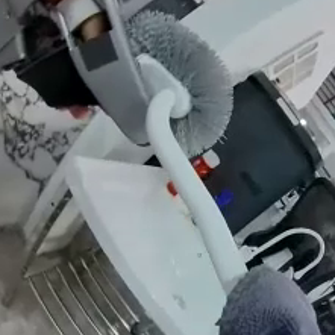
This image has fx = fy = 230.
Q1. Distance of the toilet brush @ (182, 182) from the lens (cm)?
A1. around 11.8 cm

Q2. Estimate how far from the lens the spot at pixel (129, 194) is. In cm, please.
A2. around 70.2 cm

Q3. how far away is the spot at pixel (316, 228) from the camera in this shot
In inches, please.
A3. around 33.9 in

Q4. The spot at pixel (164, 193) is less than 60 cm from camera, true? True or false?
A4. false

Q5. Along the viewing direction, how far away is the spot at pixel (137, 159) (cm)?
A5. around 109.2 cm

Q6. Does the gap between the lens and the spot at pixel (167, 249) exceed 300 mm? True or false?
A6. true

